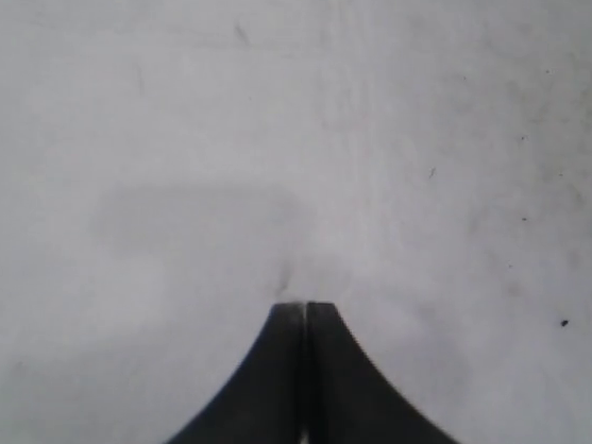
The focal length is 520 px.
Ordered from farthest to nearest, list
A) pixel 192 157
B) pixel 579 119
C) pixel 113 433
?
pixel 579 119, pixel 192 157, pixel 113 433

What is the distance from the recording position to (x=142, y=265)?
0.214m

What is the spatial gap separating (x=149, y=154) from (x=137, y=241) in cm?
4.2

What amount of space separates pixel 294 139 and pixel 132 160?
0.076 metres

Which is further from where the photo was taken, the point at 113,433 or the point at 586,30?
the point at 586,30

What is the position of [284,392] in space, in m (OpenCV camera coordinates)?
(-0.002, 0.026, 0.081)

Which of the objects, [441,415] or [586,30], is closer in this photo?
[441,415]

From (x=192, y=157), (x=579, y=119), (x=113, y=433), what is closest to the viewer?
(x=113, y=433)

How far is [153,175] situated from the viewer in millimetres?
231

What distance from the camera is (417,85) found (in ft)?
0.944

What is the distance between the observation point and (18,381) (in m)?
0.188

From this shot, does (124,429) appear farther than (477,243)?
No

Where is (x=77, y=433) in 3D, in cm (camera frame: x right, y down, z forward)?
(-7.4, 7.2, 18.6)

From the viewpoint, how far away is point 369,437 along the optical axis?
0.069m

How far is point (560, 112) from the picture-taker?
0.305m

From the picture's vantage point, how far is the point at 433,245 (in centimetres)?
24.9

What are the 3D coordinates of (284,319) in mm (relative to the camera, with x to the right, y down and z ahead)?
(-2, 19, 106)

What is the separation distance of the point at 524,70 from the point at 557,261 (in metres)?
0.123

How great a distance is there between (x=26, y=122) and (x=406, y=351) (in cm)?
19.0

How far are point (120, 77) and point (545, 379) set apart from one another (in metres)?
0.237

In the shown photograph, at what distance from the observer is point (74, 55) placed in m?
0.248

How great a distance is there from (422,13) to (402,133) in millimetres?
93

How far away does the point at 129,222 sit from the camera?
0.220 metres
